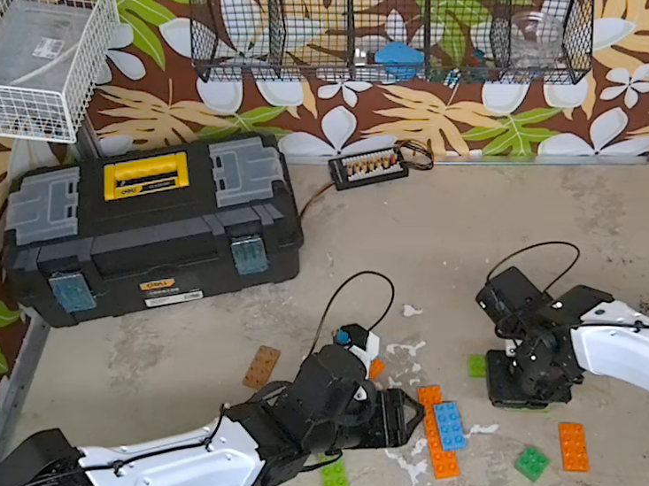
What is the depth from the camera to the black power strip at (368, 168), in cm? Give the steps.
Real size ≈ 14.3 cm
Opposite edges: (330, 176), (405, 159)
Apparent size = √((405 - 330)² + (176 - 159)²) = 77 px
Focal length ≈ 650 px
Distance from the camera = focal length · real size / apparent size = 650 · 14.3 / 77 = 120.7 cm
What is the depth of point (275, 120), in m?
1.21
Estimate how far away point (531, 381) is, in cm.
76.2
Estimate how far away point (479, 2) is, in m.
0.98
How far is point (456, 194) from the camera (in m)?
1.19
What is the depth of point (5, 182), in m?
0.97
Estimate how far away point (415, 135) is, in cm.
123.0
